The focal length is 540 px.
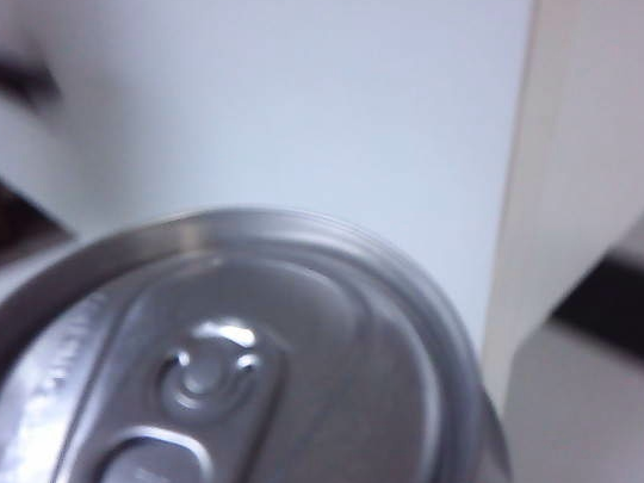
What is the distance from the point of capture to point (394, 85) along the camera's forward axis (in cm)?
12.1

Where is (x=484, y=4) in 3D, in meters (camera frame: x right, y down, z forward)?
(0.029, -0.042, 0.098)

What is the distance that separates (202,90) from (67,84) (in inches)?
4.43

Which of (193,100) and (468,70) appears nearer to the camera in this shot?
(468,70)

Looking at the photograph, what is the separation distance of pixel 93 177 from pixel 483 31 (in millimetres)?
236

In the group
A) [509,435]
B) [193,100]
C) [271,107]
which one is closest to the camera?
[271,107]

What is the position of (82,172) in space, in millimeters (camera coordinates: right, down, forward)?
(-128, -37, 293)

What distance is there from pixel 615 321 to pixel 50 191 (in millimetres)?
422

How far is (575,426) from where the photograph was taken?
13.30 inches

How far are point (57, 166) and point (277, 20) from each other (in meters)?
0.230

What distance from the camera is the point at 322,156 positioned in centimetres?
14.8

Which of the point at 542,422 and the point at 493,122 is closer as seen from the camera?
the point at 493,122

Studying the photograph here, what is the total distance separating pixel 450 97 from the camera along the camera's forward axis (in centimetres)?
11.2

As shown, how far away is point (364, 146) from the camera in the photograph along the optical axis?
13.5 cm

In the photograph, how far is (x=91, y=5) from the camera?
0.669ft

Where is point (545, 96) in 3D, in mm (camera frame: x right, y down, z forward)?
(44, -28, 107)

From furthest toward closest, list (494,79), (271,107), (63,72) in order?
(63,72) → (271,107) → (494,79)

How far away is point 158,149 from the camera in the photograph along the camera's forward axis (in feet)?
0.716

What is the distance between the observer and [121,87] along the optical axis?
0.216m

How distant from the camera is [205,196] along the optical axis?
0.679 feet

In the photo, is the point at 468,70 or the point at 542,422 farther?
the point at 542,422

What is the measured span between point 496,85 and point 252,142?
0.280 feet
